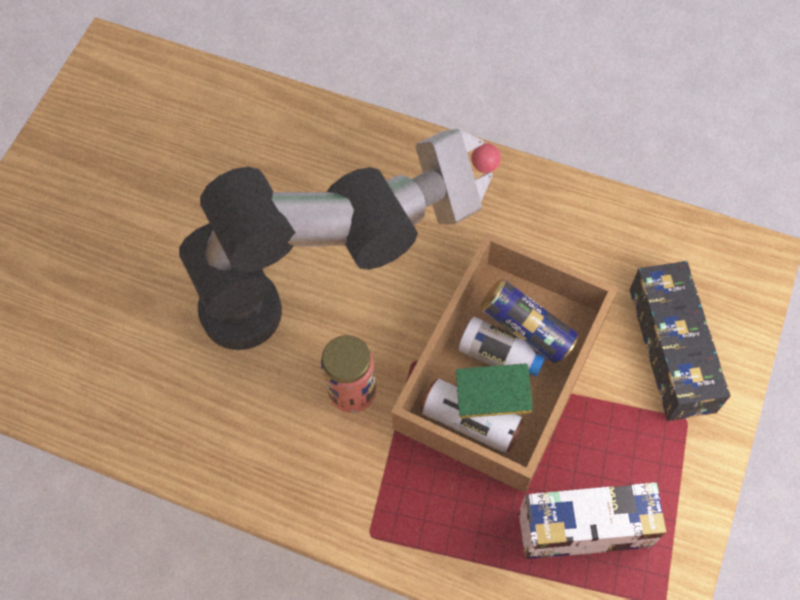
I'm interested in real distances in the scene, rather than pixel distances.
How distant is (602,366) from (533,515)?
279 mm

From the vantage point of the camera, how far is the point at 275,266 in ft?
4.941

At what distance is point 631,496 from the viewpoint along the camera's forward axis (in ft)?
4.104

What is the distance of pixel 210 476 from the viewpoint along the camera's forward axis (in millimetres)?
1373

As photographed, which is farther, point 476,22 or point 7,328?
point 476,22

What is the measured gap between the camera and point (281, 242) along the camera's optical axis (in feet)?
4.124

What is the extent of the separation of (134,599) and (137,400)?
75.4 centimetres

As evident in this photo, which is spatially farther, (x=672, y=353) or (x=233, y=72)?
(x=233, y=72)

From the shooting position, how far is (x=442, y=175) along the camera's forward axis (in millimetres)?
1363

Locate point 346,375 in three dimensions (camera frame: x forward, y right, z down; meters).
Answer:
(1.292, -0.069, 0.097)

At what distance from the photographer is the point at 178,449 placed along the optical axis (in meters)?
1.390

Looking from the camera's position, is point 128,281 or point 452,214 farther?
point 128,281

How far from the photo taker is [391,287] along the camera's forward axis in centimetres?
148.7

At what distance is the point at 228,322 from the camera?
1.422 meters

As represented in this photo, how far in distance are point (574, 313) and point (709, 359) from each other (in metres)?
0.204

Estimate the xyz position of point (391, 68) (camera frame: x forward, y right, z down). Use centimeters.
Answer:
(253.8, -2.1, -58.3)

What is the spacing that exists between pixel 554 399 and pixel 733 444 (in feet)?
0.815
